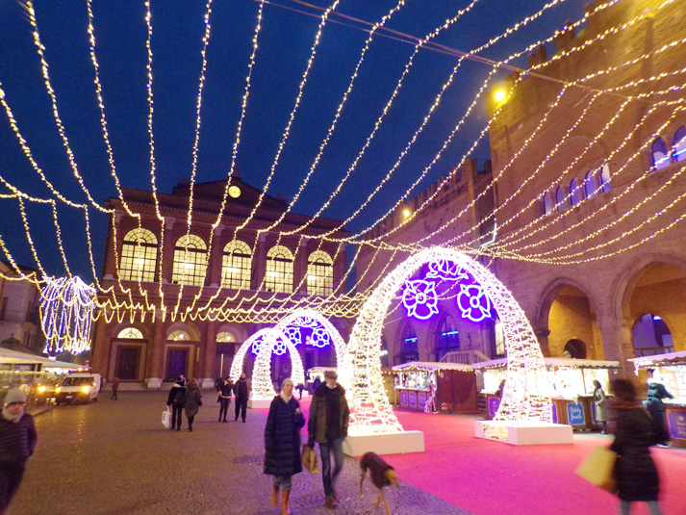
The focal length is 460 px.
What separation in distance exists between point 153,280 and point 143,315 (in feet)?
11.8

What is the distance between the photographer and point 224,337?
33.9 metres

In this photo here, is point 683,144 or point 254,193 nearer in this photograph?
point 683,144

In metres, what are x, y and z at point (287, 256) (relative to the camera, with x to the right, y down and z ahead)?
(-4.54, -0.08, 37.31)

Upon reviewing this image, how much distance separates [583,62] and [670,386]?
488 inches

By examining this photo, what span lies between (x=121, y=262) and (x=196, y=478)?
95.9 feet

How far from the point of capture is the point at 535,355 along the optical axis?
9898 mm

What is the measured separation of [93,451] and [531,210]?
1786 centimetres

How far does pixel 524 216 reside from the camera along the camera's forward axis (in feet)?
65.8

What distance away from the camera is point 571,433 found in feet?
30.8

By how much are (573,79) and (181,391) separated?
18056 mm

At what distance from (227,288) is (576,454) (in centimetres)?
2884

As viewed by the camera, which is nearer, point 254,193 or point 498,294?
point 498,294

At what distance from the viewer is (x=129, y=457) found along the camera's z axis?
8102 mm

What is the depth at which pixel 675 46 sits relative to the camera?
1457cm

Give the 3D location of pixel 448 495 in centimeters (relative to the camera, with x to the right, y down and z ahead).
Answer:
(132, 296, 571)

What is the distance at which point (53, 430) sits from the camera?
11.7m

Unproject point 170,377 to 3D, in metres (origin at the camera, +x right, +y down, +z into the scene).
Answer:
(-11.92, 8.32, 31.73)

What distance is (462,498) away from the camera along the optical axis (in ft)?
18.3

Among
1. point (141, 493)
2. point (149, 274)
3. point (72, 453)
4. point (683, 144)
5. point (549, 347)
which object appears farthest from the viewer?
point (149, 274)

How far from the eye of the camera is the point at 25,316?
39.4 meters

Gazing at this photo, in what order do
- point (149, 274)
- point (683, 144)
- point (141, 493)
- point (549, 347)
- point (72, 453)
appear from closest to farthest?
1. point (141, 493)
2. point (72, 453)
3. point (683, 144)
4. point (549, 347)
5. point (149, 274)

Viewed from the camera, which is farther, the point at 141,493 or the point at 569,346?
the point at 569,346
